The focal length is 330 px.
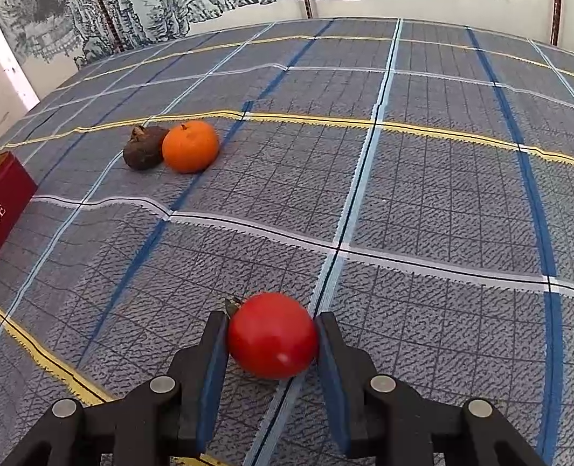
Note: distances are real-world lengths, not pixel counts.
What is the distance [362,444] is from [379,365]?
5.2 cm

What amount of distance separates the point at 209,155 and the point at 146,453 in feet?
0.606

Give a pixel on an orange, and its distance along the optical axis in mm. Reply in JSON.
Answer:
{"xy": [190, 147], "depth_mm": 201}

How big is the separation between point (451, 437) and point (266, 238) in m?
0.125

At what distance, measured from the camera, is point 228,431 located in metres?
0.107

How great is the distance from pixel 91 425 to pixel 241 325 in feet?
0.197

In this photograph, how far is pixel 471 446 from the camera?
5.4cm

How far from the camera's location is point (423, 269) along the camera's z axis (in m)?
0.139

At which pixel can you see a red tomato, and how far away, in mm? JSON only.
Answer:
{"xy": [272, 335], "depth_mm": 106}

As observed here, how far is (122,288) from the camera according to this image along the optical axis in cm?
15.9

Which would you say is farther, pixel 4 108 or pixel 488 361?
pixel 4 108

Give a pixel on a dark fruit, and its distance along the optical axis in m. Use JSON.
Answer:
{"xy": [144, 148], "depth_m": 0.219}

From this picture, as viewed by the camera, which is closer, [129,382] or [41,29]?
[129,382]

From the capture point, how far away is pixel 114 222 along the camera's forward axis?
0.192 m

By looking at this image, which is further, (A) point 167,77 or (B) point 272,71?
(A) point 167,77

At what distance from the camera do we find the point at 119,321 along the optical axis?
0.144m

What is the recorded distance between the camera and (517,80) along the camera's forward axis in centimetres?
24.7

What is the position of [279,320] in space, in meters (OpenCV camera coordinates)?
(-0.002, 0.029, 0.108)

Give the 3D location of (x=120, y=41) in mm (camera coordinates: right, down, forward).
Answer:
(-421, -498, 674)

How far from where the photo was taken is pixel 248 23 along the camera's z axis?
23.71 inches

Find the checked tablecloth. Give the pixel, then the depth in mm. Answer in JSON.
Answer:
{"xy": [435, 194], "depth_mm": 166}
